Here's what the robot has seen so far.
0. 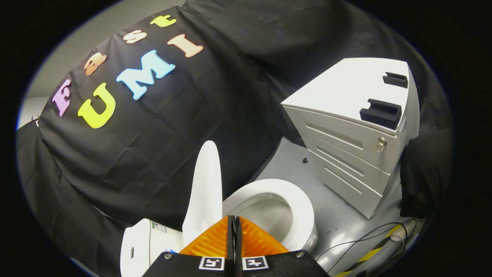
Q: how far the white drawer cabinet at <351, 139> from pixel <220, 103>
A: The distance is about 91.1 cm.
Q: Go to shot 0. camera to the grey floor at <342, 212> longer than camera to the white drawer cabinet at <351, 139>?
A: yes
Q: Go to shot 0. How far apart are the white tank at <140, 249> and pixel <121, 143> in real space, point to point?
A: approx 80.7 cm
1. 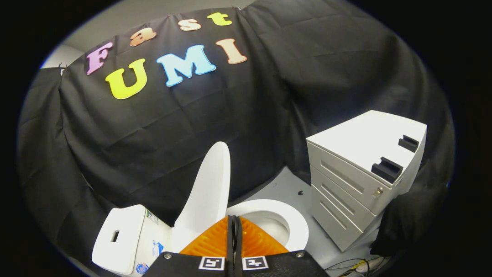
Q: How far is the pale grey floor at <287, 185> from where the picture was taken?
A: 112.0 cm from the camera.
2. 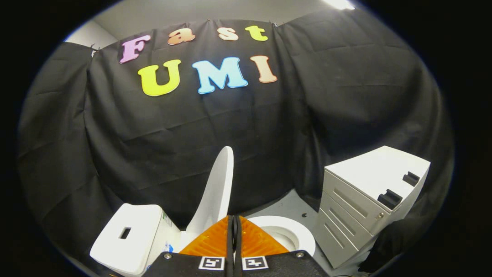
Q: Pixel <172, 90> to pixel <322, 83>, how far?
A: approx 112.4 cm
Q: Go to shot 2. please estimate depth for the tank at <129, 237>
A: The tank at <129, 237> sits about 22.3 cm away.
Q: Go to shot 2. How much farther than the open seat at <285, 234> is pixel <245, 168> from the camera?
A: Estimated 66.9 cm.
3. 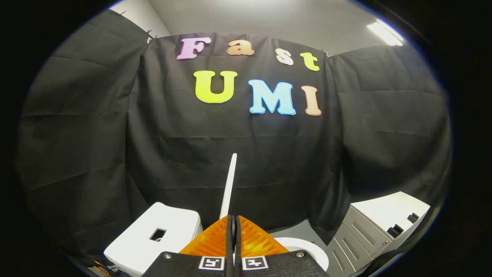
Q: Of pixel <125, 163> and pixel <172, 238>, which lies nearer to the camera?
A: Going with pixel <172, 238>.
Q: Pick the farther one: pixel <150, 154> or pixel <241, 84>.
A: Pixel <241, 84>.
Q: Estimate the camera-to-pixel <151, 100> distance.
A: Around 91.2 cm.
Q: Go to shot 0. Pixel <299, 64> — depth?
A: Pixel <299, 64> sits about 81.3 cm away.
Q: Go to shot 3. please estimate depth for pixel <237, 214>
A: Somewhere near 99.8 cm.
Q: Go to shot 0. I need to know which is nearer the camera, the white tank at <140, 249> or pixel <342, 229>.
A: Closer: the white tank at <140, 249>
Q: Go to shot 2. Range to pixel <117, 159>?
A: Roughly 74.6 cm.
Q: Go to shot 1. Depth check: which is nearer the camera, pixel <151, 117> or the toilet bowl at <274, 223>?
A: Looks like the toilet bowl at <274, 223>.
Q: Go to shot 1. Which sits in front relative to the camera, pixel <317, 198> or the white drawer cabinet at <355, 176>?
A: The white drawer cabinet at <355, 176> is closer to the camera.
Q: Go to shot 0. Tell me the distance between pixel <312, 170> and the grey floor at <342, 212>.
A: I get 38.8 cm.
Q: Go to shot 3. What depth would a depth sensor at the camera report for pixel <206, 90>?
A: Roughly 103.6 cm.
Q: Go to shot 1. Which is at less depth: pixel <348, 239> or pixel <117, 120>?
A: Should be pixel <348, 239>.
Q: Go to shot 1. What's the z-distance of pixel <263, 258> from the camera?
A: Its depth is about 5.9 cm.
